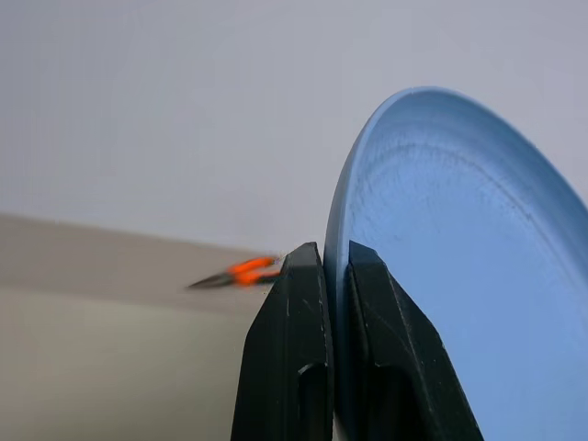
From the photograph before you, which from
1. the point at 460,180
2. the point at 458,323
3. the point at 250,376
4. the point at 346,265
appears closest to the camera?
the point at 250,376

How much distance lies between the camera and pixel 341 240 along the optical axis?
0.083m

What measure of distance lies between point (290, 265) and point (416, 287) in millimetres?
75

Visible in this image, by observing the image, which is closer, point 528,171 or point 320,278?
point 320,278

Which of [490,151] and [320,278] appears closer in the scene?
[320,278]

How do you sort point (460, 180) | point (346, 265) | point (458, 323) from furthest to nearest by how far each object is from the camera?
point (460, 180)
point (458, 323)
point (346, 265)

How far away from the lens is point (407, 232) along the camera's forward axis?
14.3 cm

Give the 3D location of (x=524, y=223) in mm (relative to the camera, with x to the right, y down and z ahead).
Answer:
(128, 1, 202)

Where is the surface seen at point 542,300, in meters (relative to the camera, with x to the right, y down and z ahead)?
(0.130, 0.041, 0.189)

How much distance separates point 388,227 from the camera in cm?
13.6

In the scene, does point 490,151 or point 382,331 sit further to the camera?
point 490,151

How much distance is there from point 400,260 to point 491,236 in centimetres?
7.8

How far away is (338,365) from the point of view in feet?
0.240

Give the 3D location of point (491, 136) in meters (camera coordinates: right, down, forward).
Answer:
(0.102, -0.045, 0.188)

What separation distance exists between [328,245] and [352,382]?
3.1 centimetres

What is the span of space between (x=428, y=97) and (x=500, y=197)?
0.076m

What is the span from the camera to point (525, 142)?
7.61 inches

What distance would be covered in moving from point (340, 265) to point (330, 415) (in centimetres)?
3.0

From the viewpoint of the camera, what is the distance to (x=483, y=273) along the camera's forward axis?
0.553ft

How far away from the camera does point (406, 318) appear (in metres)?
0.067

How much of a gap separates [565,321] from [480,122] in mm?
116

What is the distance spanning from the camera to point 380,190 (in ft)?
0.458

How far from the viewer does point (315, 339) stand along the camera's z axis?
0.062 metres
